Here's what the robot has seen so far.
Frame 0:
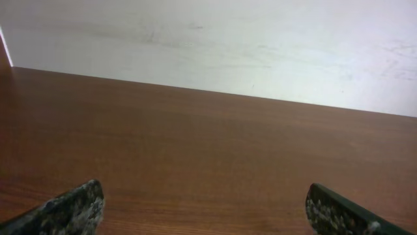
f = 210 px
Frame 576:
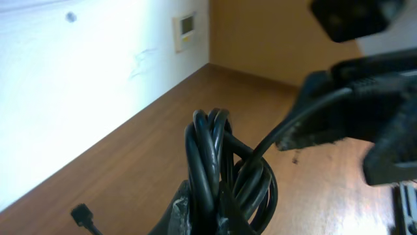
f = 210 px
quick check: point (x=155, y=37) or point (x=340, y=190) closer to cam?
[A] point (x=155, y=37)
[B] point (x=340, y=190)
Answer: B
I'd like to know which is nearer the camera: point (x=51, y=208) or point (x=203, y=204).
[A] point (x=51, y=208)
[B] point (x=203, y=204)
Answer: B
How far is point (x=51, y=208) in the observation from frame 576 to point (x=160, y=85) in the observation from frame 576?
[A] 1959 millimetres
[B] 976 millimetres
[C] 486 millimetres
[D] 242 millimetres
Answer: C
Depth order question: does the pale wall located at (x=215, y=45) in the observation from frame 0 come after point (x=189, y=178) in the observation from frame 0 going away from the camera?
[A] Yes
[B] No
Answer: A
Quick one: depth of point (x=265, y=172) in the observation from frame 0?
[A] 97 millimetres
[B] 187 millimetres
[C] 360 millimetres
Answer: C
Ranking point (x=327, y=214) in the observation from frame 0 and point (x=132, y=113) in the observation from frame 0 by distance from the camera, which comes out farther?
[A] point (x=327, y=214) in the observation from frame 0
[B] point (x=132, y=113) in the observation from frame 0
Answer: B
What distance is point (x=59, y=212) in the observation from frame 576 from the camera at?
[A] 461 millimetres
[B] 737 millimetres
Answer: A
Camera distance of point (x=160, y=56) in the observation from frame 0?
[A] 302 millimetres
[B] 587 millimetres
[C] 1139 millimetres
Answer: B
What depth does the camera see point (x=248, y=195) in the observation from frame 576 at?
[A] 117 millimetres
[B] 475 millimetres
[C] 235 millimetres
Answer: A
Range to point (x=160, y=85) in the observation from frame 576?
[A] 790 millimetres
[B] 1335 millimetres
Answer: A
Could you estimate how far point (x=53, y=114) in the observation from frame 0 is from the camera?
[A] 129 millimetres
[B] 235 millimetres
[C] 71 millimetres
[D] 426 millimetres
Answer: D
